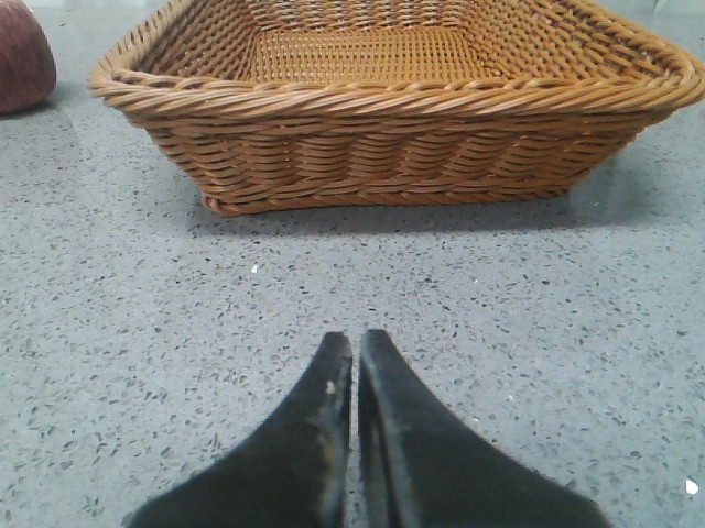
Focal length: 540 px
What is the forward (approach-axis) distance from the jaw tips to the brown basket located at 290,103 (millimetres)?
~93 millimetres.
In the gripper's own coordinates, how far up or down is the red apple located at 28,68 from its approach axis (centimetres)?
Up: 5.4 centimetres.
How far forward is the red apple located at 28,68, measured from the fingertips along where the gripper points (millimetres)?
~252 millimetres.
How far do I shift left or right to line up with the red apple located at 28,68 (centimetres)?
Left: 19.3 centimetres.
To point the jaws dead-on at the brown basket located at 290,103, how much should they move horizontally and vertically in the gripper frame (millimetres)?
Left: 20 millimetres, up: 51 millimetres.
